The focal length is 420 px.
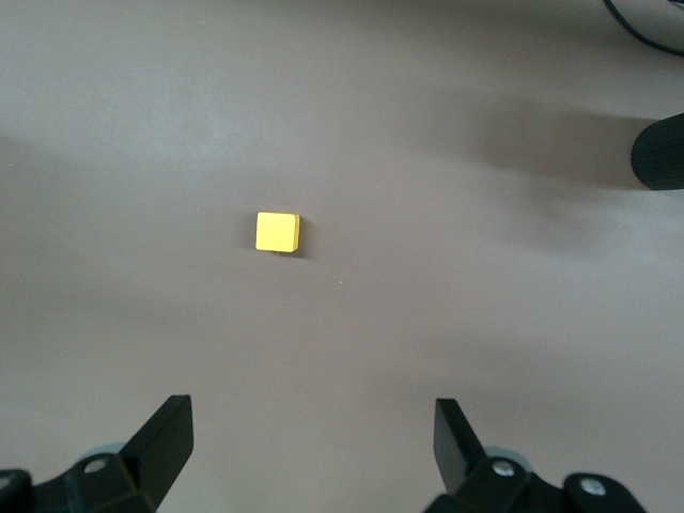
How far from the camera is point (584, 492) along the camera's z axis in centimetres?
9.4

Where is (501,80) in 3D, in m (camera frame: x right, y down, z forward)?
(0.216, -0.244, 0.565)

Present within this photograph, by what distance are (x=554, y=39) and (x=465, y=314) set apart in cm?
39.8

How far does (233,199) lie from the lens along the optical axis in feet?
1.934

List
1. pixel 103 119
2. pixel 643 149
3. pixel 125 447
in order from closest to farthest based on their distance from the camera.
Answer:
pixel 125 447 → pixel 643 149 → pixel 103 119

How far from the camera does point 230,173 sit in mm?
586

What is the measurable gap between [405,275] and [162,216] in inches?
14.15

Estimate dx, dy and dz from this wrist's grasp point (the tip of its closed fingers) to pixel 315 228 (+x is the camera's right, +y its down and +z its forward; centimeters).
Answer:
(-3.0, -10.2, 42.7)

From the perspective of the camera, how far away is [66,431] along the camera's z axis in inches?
24.78

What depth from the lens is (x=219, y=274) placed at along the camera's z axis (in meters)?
0.600

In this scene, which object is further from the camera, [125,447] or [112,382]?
[112,382]

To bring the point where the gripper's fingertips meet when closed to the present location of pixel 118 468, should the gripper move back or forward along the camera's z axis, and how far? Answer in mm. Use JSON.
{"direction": "back", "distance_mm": 55}

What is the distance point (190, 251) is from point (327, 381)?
10.84 inches

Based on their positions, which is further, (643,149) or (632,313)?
(632,313)

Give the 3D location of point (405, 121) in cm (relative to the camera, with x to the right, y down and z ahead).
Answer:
(8.4, -19.0, 57.3)

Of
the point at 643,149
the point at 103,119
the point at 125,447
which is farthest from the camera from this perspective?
the point at 103,119

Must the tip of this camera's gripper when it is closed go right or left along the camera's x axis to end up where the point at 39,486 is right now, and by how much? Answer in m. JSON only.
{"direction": "left", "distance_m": 0.066}

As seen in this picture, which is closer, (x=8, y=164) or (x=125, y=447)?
(x=125, y=447)

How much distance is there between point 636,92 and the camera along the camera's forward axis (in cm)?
56.2

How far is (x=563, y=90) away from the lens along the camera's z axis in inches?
22.20

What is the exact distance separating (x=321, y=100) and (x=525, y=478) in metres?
0.551

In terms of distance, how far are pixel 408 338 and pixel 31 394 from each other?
0.579m

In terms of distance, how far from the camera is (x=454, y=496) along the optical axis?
0.093m

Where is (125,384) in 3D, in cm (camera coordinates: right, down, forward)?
(-33.1, 19.0, 62.0)

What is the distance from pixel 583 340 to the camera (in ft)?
1.955

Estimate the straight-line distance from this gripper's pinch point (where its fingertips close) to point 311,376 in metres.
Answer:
0.464

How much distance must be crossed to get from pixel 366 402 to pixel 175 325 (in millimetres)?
304
